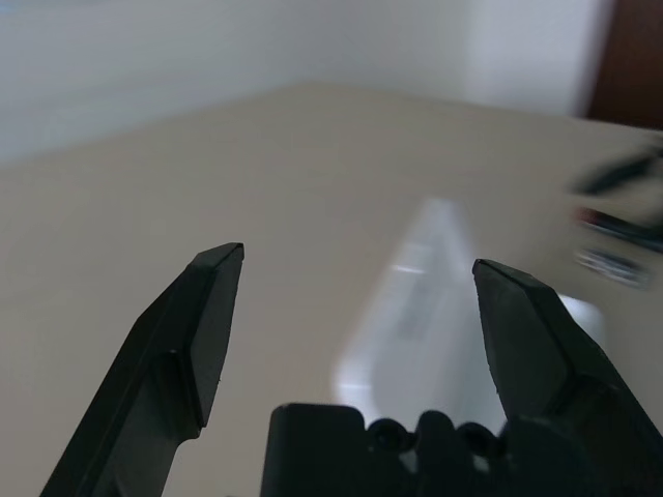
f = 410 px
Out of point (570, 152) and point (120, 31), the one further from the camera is point (120, 31).
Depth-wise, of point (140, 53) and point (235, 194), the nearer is point (235, 194).
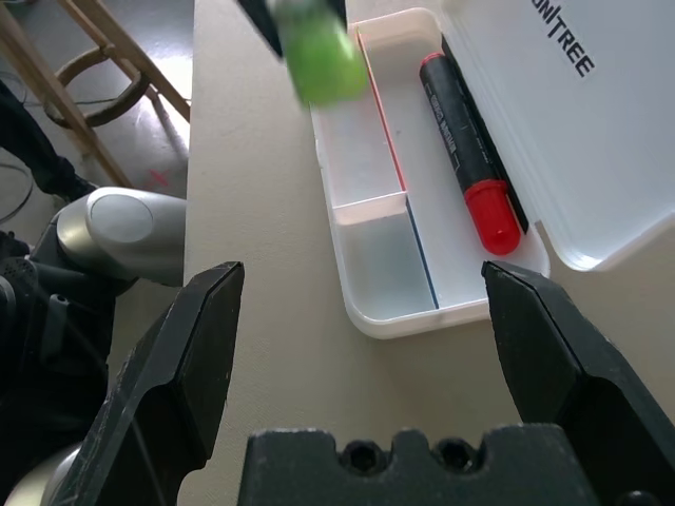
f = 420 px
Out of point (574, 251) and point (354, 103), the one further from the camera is point (354, 103).
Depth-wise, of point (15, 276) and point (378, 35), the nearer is point (378, 35).
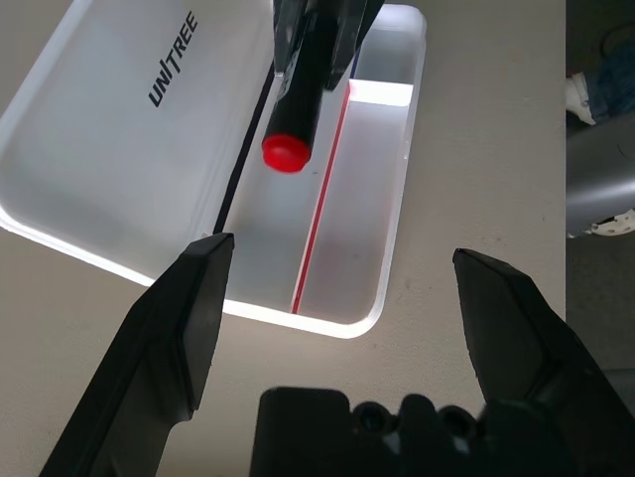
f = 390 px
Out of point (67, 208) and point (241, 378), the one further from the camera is point (241, 378).
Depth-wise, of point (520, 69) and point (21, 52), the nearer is point (520, 69).
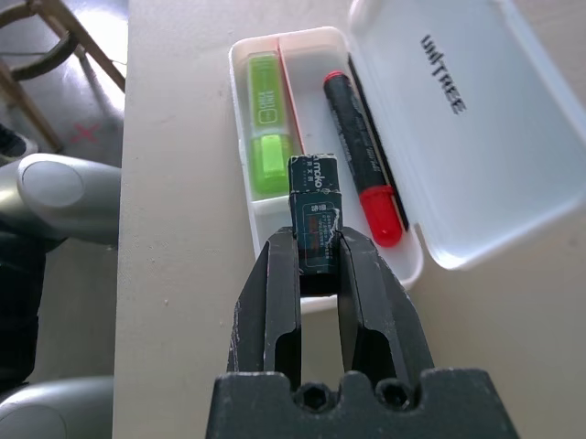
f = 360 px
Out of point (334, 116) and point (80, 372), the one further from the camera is point (80, 372).
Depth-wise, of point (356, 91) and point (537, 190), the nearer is point (537, 190).
